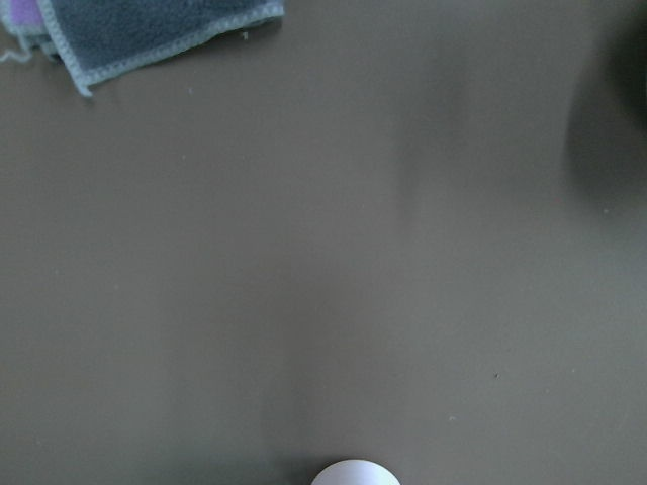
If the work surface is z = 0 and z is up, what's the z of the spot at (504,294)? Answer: 0.0 inches.
